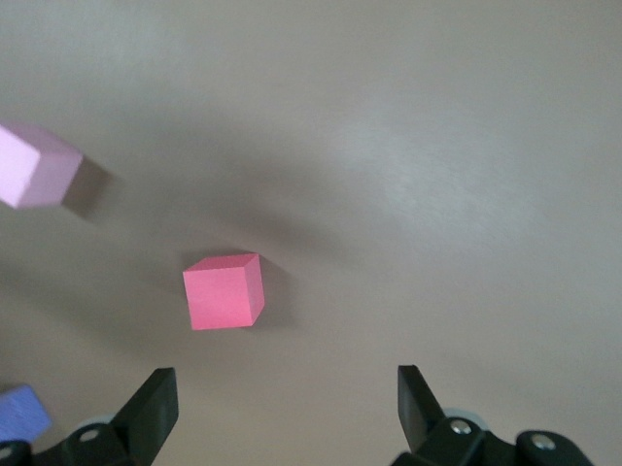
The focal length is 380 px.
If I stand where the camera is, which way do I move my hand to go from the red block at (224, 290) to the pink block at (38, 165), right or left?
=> left
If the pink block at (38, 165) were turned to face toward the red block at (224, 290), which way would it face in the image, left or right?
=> right
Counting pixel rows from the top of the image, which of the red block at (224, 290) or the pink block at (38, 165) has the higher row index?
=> the red block
